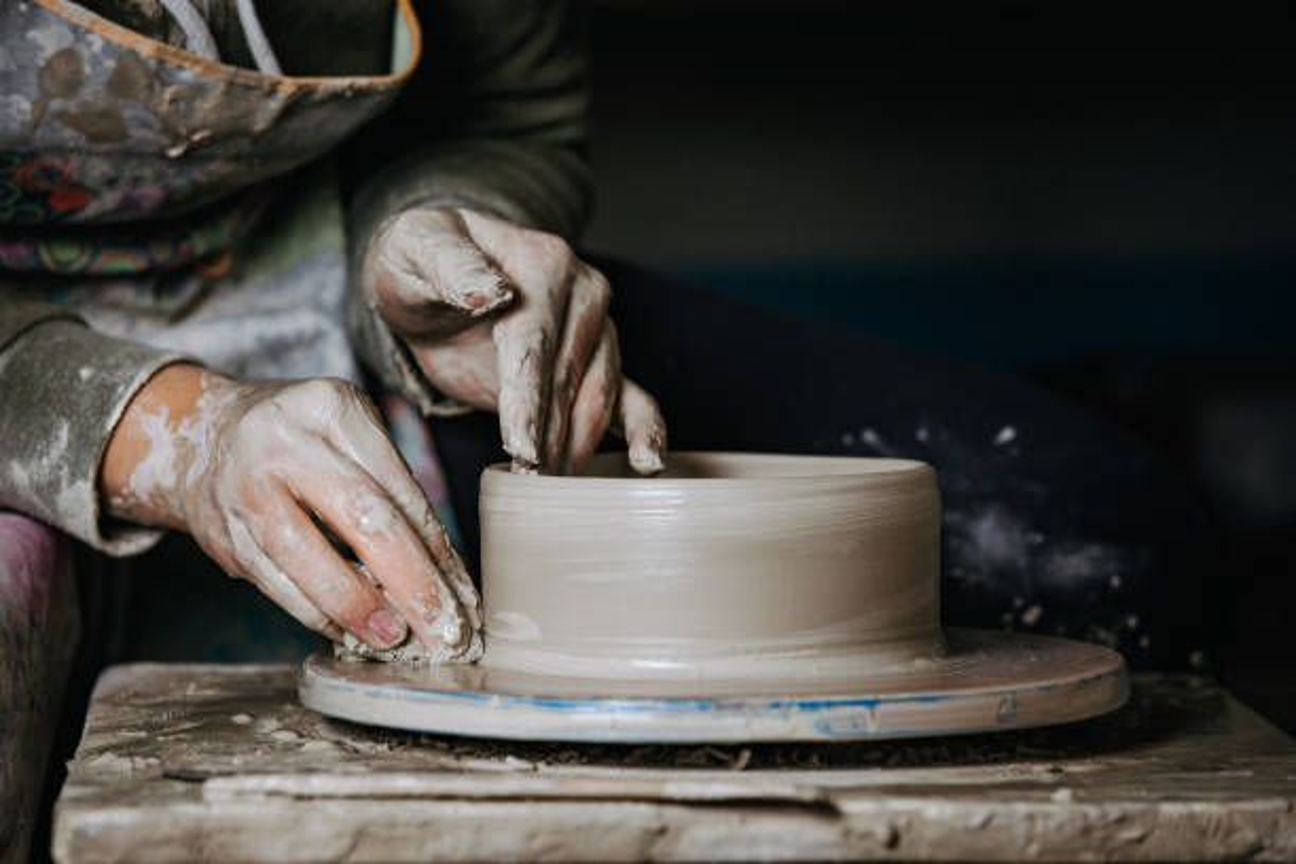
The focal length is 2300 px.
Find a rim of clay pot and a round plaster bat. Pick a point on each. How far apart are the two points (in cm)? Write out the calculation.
Rim of clay pot: pixel (721, 473), depth ≈ 101.1 cm
Round plaster bat: pixel (721, 619), depth ≈ 85.1 cm
Offset in the image plane ≈ 5.1 cm
Depth offset = 101.1 - 85.1 = 16.0 cm
Total distance = √(offset in the image plane² + depth offset²) = √(5.1² + 16.0²) = 16.8 cm
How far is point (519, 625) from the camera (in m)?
0.886
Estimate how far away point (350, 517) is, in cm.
88.1
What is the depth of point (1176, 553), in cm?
113.7
